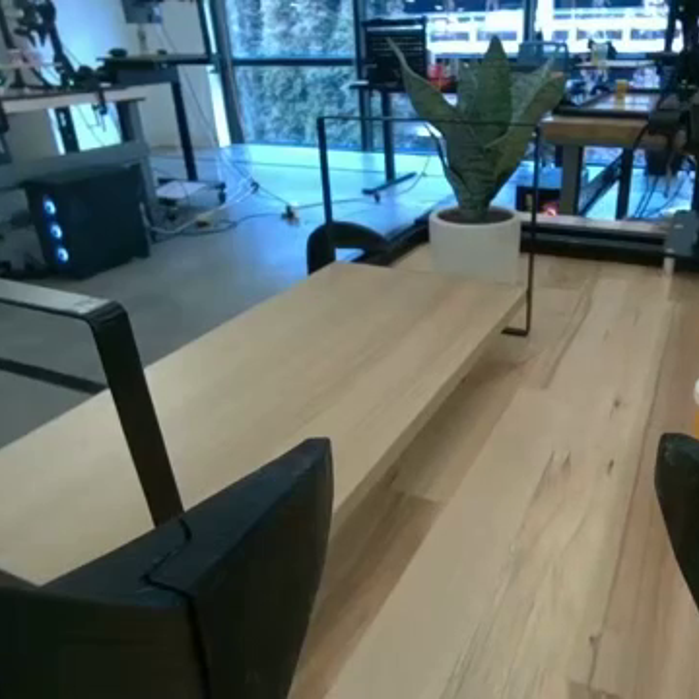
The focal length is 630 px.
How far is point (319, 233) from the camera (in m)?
0.72
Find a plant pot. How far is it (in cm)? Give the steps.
Pixel: (472, 237)
Edges: (430, 245), (519, 245)
Apparent size = 519 − 430 = 89 px
Physical size ≈ 9.1 cm
Distance from the camera = focal length × physical size ÷ apparent size = 630 × 9.1 ÷ 89 = 64.4 cm
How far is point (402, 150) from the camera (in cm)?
478.7
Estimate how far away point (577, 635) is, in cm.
28.3
